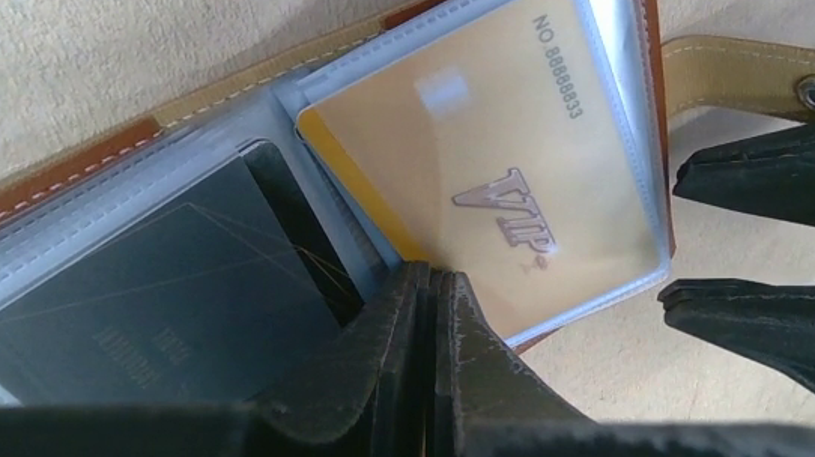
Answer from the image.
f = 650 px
Operator: Locate the gold VIP card near (471, 143) first; is the dark card near (196, 305) on its left or right side in the image?
Robot: left
Operator: Can you confirm whether the gold VIP card near (471, 143) is narrower than 2.8 centimetres?
Robot: no
Operator: To get to the dark card near (196, 305), does the gold VIP card near (471, 143) need to travel up or down in the frame?
Robot: down
